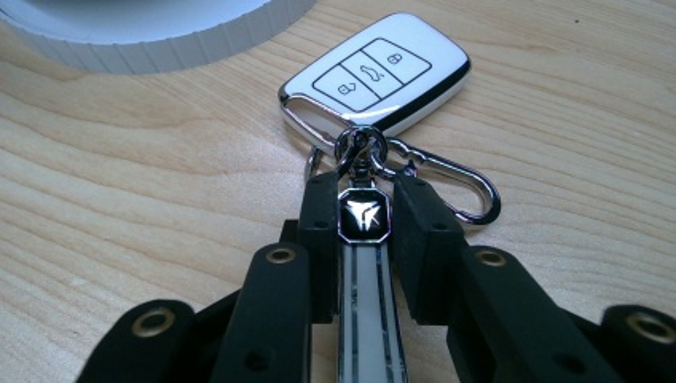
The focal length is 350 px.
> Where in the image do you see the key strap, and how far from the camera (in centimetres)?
(364, 264), 8.3 cm
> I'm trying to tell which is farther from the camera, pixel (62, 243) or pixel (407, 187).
Pixel (62, 243).
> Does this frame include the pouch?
No.
